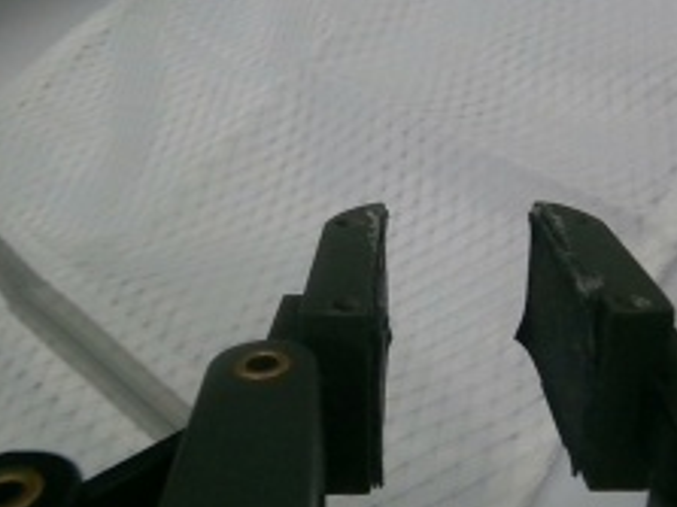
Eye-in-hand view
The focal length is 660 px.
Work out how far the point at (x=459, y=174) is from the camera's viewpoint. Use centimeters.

Maybe 21.6 cm.

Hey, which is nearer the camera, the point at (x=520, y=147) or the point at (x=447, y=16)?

Looks like the point at (x=520, y=147).

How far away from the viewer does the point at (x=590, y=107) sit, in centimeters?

I'd estimate 21.4 cm.

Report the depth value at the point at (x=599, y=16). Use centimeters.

Roughly 23.6 cm from the viewpoint.

